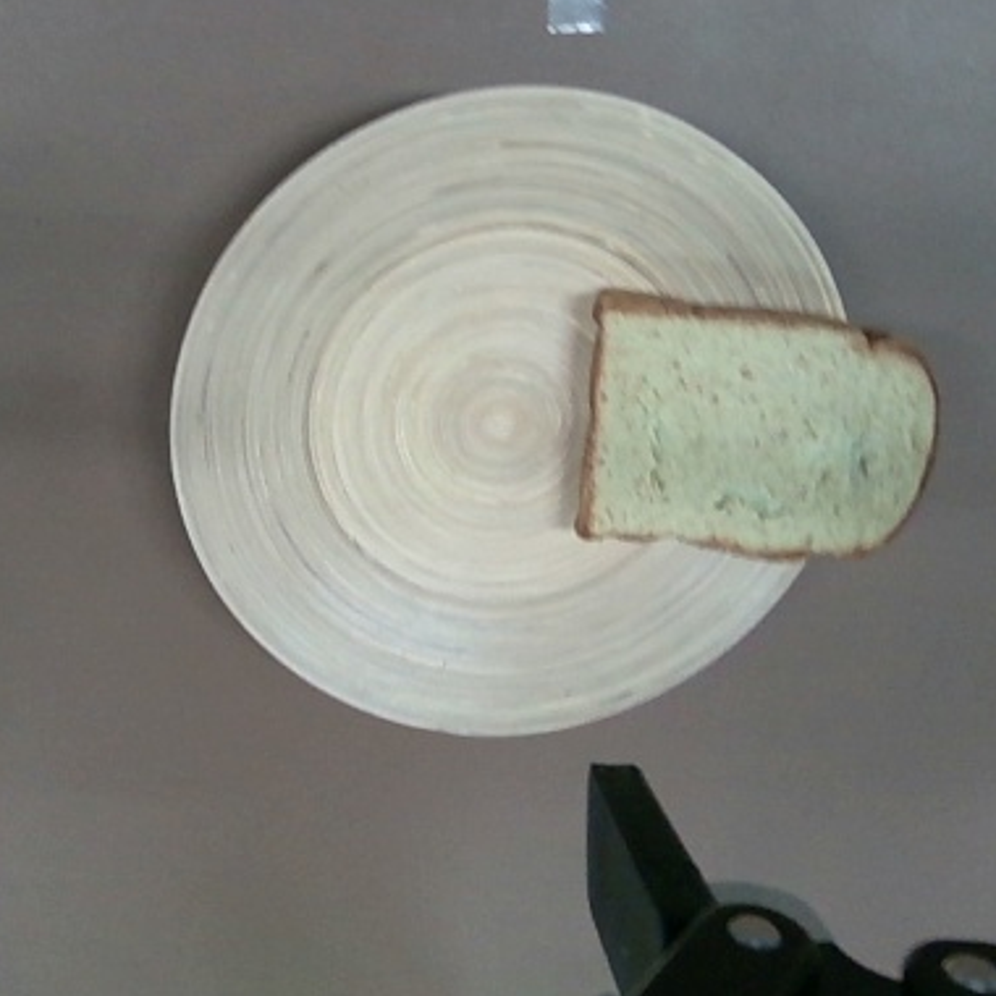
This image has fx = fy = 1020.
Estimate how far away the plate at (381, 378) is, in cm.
46.5
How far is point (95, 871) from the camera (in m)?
0.558
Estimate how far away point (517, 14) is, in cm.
42.9
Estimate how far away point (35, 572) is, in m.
0.501
